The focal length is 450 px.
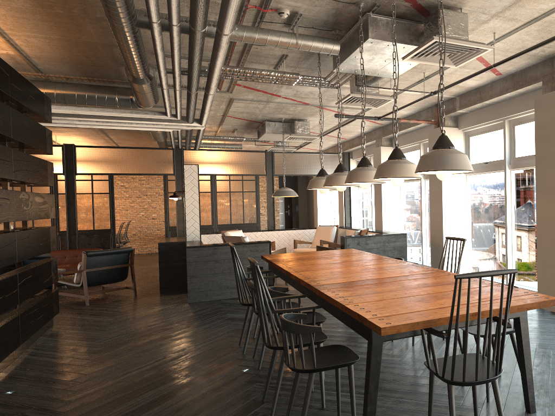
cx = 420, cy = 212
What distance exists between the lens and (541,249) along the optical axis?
567 centimetres

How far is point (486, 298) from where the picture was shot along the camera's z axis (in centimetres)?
273

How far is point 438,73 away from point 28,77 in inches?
207

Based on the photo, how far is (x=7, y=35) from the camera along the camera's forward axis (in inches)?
172

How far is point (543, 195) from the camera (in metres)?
5.61

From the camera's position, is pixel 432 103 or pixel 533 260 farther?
pixel 432 103

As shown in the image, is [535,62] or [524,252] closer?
[535,62]

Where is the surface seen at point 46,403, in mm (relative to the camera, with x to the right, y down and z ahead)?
(-2687, 1375, 3248)

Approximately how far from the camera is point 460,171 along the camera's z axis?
2858 millimetres

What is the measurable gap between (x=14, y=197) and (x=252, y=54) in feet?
8.71

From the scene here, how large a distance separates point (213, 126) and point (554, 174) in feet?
24.4

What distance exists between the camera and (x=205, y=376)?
3680mm

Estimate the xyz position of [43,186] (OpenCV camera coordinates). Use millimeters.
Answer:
(-4438, -312, 5308)

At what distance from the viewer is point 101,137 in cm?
1071

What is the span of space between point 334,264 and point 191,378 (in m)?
1.52

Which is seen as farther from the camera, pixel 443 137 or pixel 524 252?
pixel 524 252

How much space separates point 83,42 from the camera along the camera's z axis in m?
4.61

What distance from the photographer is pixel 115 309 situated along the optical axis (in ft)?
20.5

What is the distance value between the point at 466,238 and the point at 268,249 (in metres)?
3.36

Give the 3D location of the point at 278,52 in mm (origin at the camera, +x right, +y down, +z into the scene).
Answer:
(-1603, -1796, 5066)

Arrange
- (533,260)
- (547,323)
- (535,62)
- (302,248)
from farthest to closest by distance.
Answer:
(302,248)
(533,260)
(535,62)
(547,323)

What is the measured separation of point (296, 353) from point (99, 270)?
18.7ft

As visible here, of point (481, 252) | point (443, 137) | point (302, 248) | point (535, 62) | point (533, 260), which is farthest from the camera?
point (302, 248)
